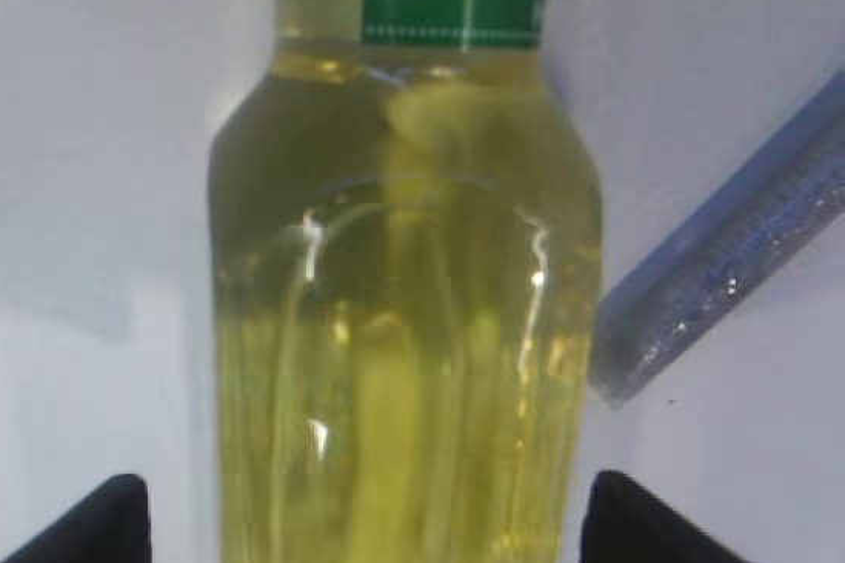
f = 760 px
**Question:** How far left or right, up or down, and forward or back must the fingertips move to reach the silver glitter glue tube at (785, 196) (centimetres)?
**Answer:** Right by 8.5 centimeters / up by 4.2 centimeters / forward by 5.4 centimeters

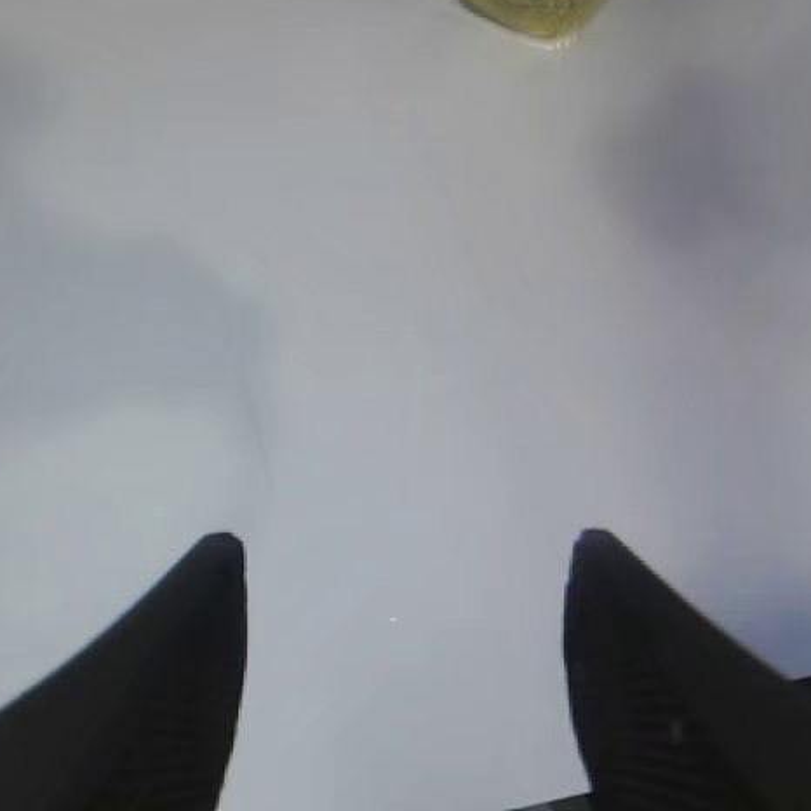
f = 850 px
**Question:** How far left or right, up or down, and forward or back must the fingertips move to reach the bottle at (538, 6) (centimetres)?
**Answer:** Right by 5.5 centimeters / up by 8.3 centimeters / forward by 27.1 centimeters

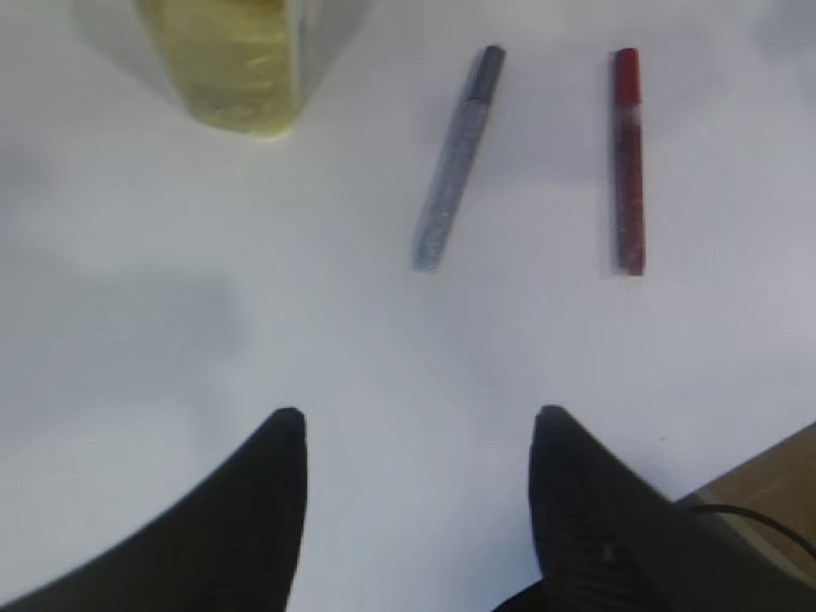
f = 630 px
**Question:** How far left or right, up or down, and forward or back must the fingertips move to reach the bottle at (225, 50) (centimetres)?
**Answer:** Left by 7.6 centimeters / up by 7.0 centimeters / forward by 16.5 centimeters

